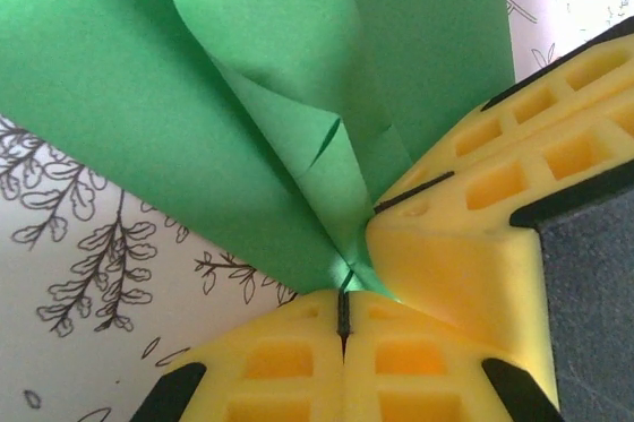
(1) Tell the distance of the fingers tips to the green sheet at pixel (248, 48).
A) 33mm B) 100mm C) 58mm D) 19mm
Solution: C
